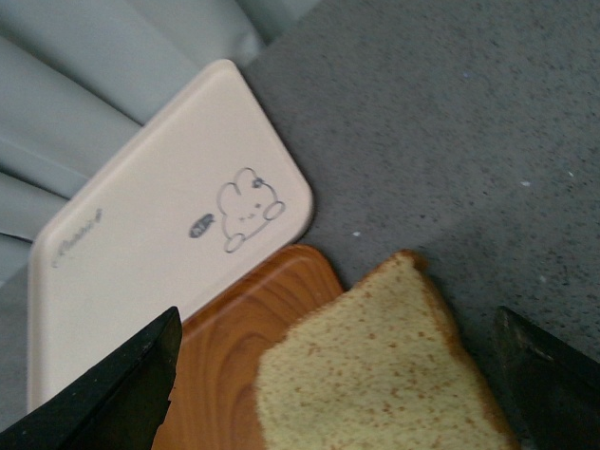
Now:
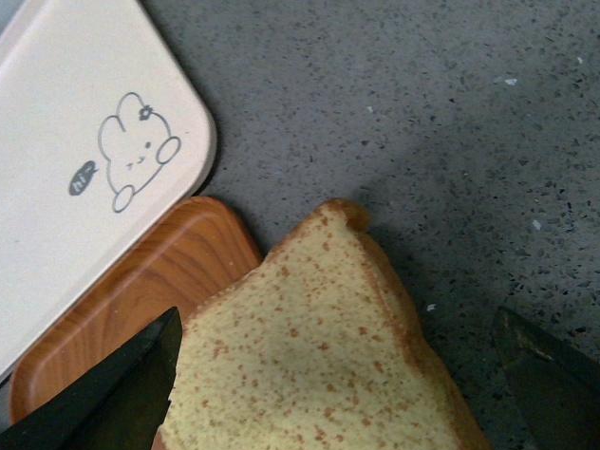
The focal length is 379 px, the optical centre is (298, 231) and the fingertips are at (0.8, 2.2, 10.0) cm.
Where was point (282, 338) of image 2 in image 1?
[363, 340]
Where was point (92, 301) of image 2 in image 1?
[203, 317]
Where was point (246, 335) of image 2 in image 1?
[335, 339]
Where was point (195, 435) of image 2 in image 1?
[287, 414]
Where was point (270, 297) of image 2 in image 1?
[355, 312]
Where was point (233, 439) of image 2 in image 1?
[318, 415]
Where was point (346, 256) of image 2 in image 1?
[412, 285]
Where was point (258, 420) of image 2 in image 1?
[340, 399]
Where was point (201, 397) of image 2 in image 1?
[295, 385]
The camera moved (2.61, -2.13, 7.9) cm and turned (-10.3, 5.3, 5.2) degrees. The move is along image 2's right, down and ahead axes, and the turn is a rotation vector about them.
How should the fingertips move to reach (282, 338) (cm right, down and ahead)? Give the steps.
Match in image 1: (363, 340)
Lens distortion: small
With the camera's turn undone = (363, 340) rotated by (10.3, -5.3, -5.2) degrees = (332, 264)
Disparity in y = 264 - 338 = -74 px
Pixels from centre = 264 - 231 = 33 px
Depth = (focal length * move down - pixels from centre * move ahead) / disparity = (379 * (-2.13) - 33 * 7.9) / (-74) = (-807.27 - 260.7) / (-74) = -1067.97 / (-74) = 14.4 cm
Right of the camera = (x - centre x) * depth / focal length = (282 - 298) * 14.4 / 379 = -0.6 cm
Down from the camera = (y - centre y) * depth / focal length = (338 - 231) * 14.4 / 379 = 4.1 cm
Offset = (right, down, depth) - fingertips = (-0.6, 4.1, 14.4) - (0.8, 2.2, 10.0) = (-1.4, 1.9, 4.4) cm
Is that point where the fingertips would close? no
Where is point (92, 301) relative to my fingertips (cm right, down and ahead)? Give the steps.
Match in image 1: (203, 317)
Lens distortion: small
With the camera's turn undone = (203, 317) rotated by (10.3, -5.3, -5.2) degrees = (173, 259)
Disparity in x = 173 - 92 = 81 px
Pixels from centre = 173 - 298 = -125 px
Depth = (focal length * move right - pixels from centre * move ahead) / disparity = (379 * 2.61 - (-125) * 7.9) / 81 = (989.19 - (-987.5)) / 81 = 1976.69 / 81 = 24.4 cm
Right of the camera ≈ -13.4 cm
Down from the camera ≈ 4.6 cm
Offset = (right, down, depth) - fingertips = (-13.4, 4.6, 24.4) - (0.8, 2.2, 10.0) = (-14.2, 2.4, 14.4) cm
Is that point where the fingertips would close? no
